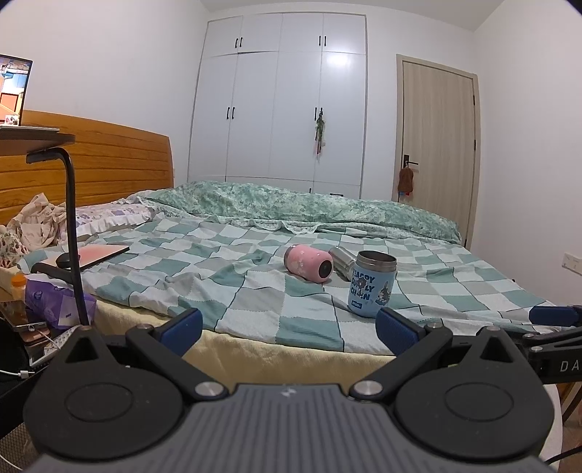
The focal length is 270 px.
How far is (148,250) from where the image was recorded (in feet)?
2.571

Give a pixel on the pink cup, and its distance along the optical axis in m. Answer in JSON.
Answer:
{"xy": [309, 263], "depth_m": 0.650}

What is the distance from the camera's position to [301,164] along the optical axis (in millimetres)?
2429

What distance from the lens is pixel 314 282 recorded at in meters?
0.655

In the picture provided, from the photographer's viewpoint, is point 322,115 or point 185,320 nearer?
point 185,320

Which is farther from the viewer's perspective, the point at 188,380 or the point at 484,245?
the point at 484,245

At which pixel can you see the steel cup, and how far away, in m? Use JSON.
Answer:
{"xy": [342, 259], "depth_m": 0.738}

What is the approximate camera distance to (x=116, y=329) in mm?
395

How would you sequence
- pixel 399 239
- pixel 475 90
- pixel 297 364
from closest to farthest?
pixel 297 364 → pixel 399 239 → pixel 475 90

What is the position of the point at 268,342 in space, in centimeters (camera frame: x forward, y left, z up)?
(38.8, 3.3, -14.7)

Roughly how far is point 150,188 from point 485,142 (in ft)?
10.078

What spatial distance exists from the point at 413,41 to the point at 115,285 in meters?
3.091

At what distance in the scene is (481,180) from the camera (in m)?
2.152

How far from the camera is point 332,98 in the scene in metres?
2.258

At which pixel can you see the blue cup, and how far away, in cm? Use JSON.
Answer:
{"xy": [371, 284], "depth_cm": 47.0}

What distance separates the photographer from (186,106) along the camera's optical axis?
2.329 metres

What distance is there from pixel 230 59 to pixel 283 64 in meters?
0.574

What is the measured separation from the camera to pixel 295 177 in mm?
2459

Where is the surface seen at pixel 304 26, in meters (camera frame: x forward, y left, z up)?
(2.119, -0.140, 2.221)

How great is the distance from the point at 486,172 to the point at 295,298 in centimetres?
255.3
